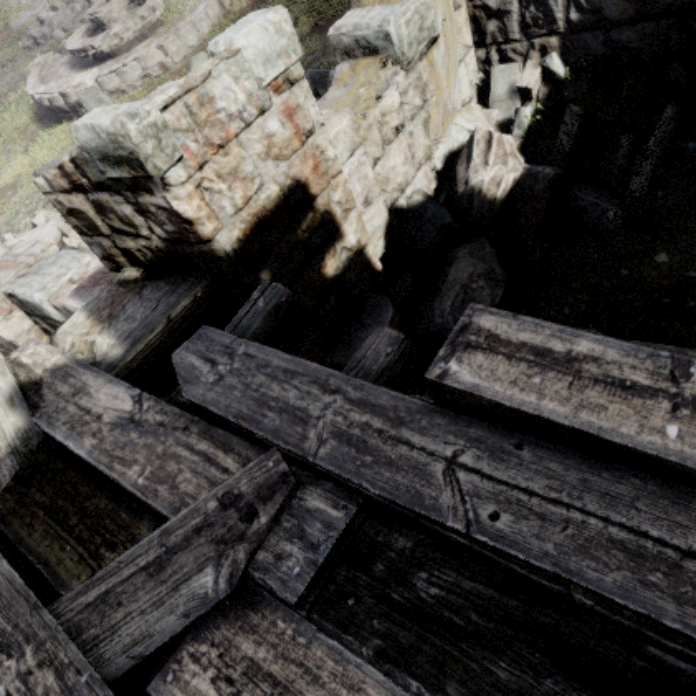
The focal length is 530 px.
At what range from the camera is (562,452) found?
1.59m

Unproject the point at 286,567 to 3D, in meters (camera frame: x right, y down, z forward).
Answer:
(-0.18, 0.67, 1.64)

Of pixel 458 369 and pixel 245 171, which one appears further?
pixel 245 171

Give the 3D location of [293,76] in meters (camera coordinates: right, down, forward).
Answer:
(-0.33, -1.68, 3.23)

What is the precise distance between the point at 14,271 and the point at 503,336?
7.29 metres

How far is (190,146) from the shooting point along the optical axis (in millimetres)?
2735

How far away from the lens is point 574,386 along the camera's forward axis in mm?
1611

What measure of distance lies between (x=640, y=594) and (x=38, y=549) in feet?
6.75

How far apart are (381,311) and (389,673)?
2928 mm

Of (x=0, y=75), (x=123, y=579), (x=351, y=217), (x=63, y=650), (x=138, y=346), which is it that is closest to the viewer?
(x=63, y=650)

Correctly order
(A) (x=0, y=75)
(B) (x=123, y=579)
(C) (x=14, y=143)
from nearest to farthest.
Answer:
(B) (x=123, y=579) < (C) (x=14, y=143) < (A) (x=0, y=75)

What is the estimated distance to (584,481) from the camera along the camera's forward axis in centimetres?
151

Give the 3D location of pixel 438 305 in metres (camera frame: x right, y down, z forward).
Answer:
(0.83, -0.39, 4.75)

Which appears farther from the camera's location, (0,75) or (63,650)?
(0,75)

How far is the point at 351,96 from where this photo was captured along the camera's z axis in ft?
15.3

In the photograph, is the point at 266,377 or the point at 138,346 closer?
the point at 266,377

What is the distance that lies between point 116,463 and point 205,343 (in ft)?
2.14

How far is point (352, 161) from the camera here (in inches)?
161

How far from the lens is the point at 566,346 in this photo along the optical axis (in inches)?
67.7

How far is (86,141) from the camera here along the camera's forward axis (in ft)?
8.72

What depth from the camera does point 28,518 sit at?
2221 millimetres

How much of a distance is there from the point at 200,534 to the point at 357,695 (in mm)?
720

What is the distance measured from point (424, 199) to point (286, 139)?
2189 mm
